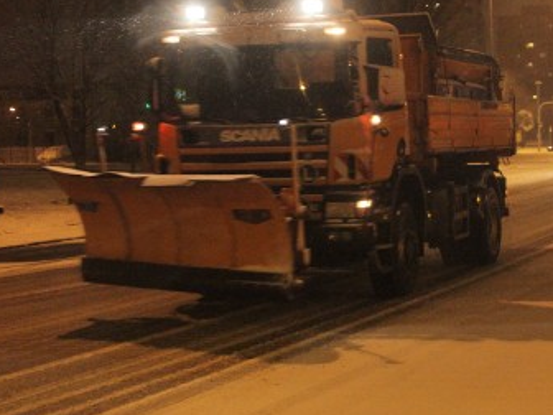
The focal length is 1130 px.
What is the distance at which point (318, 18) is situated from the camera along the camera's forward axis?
1266 centimetres

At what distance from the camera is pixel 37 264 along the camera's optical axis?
19.4m

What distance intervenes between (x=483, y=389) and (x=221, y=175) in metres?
4.85

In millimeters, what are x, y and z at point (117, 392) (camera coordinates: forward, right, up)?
(8790, -1223, -1427)

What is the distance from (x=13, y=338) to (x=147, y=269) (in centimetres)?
149

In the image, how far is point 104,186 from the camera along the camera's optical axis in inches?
473

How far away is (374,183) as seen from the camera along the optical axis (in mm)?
12424

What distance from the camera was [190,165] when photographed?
12.8 metres

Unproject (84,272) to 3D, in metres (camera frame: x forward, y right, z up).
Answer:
(12.27, -2.07, -0.70)

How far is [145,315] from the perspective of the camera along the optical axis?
12.9m

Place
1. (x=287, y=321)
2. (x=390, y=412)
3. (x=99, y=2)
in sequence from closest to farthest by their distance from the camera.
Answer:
1. (x=390, y=412)
2. (x=287, y=321)
3. (x=99, y=2)

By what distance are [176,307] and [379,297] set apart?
2404 millimetres

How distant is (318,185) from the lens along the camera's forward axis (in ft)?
39.9

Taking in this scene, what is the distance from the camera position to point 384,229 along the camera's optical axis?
12744 mm

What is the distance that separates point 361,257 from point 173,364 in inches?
140

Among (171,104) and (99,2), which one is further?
(99,2)

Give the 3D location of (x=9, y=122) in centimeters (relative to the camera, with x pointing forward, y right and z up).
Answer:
(7139, -1678, 533)

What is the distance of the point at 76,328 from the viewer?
39.4 feet

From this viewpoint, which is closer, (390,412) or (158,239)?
(390,412)

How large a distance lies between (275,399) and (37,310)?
575 cm

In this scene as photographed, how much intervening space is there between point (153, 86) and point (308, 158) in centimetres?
230

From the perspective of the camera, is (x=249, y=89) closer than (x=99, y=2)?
Yes

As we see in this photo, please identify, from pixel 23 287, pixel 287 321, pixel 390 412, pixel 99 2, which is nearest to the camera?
pixel 390 412
